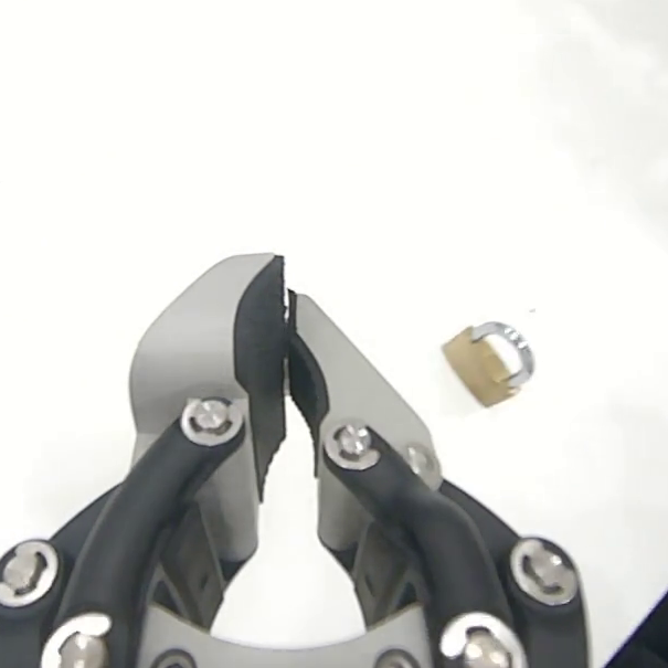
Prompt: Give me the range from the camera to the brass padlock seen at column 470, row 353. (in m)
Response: Approximately 0.297 meters.

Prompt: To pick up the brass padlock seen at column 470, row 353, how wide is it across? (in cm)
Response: Approximately 4.2 centimeters.

